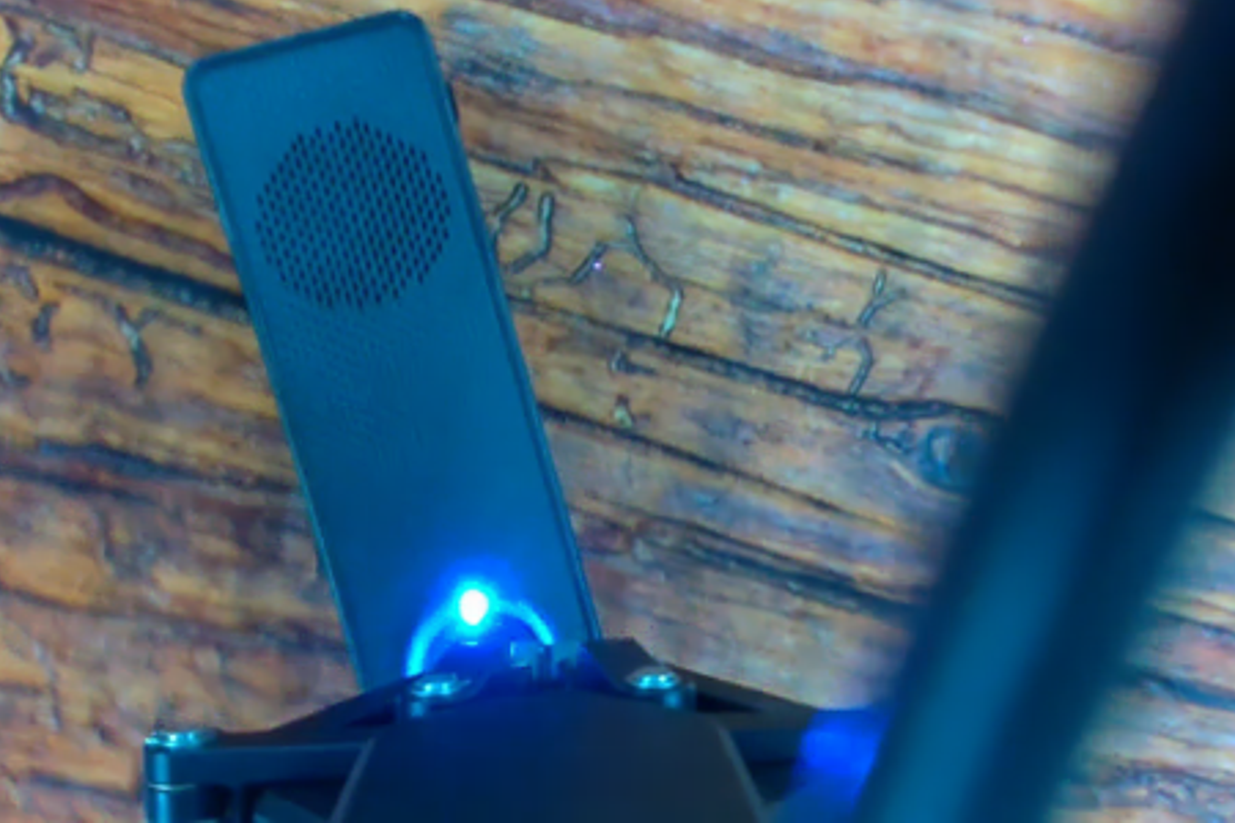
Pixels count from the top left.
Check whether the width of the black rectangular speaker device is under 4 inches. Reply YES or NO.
YES
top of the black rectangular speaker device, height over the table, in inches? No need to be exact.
2 inches
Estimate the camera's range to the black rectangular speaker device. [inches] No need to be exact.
12 inches
